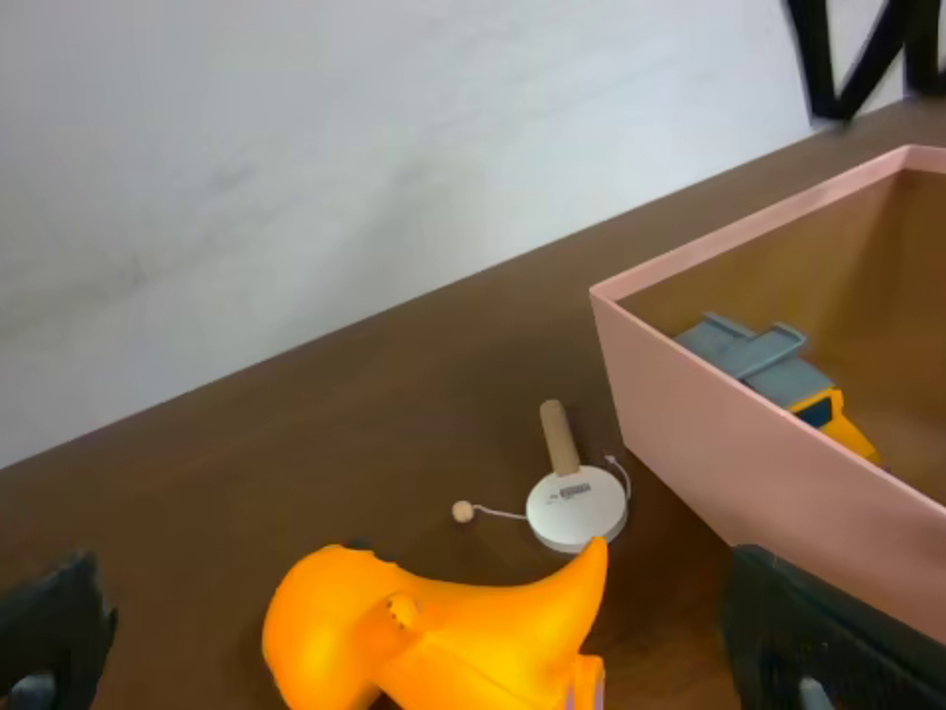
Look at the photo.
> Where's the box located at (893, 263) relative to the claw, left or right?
right
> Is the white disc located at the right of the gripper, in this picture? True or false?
true
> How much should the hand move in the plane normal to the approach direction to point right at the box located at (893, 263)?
25.9 cm to the right; 3.5 cm down
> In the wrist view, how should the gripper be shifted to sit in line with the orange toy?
0.9 cm to the right; 11.3 cm down
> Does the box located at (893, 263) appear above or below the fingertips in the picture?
above
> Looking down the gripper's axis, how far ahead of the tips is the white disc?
~18.9 cm
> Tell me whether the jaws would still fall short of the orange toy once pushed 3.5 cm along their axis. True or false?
true
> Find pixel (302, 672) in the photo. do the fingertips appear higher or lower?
higher
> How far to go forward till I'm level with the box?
~26.3 cm
